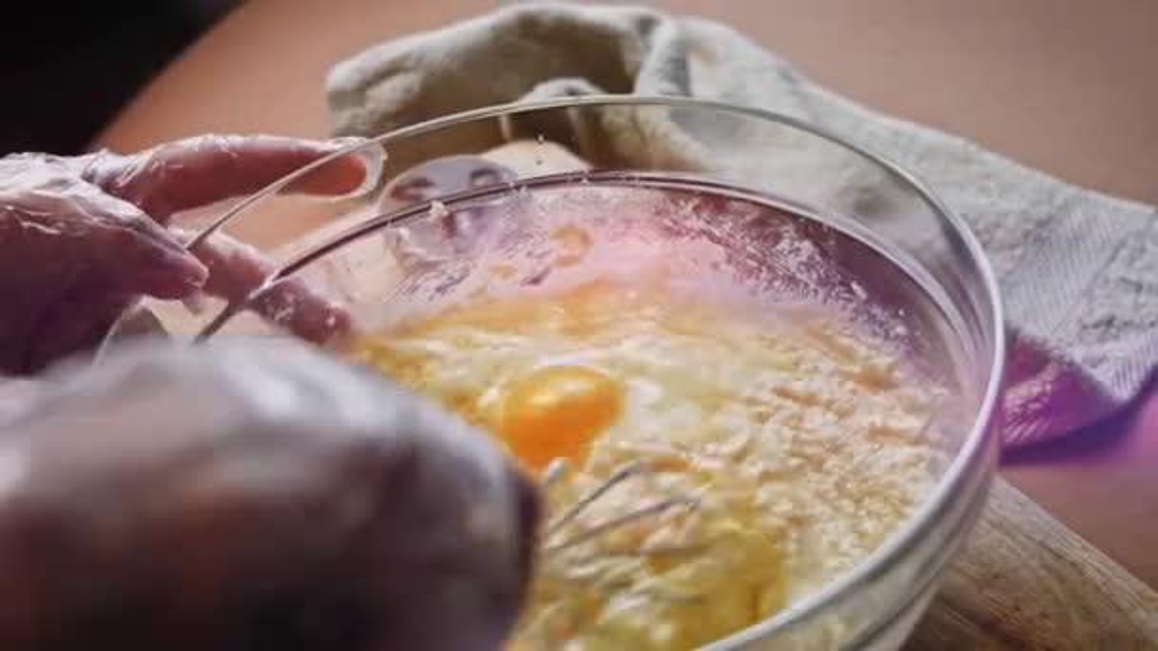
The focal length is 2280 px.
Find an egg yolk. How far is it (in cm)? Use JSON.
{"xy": [557, 412], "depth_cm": 68.4}
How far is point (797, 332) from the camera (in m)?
0.73
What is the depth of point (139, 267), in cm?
71.4
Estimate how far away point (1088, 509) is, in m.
0.74
